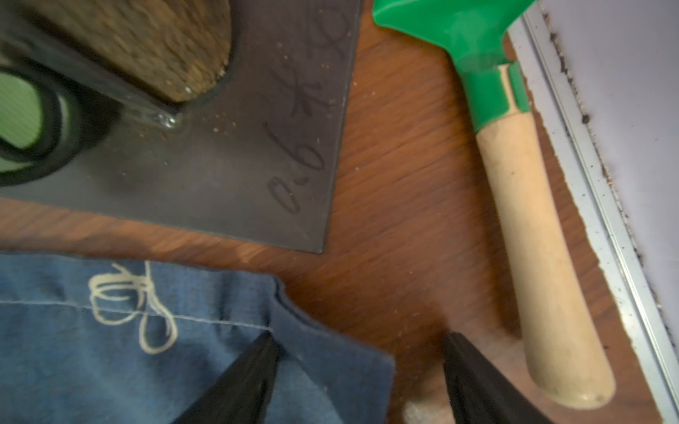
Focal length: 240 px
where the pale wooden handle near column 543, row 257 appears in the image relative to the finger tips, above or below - above
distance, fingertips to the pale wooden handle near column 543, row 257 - 2.9 inches
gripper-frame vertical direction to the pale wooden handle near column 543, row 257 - up
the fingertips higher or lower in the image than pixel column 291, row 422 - higher
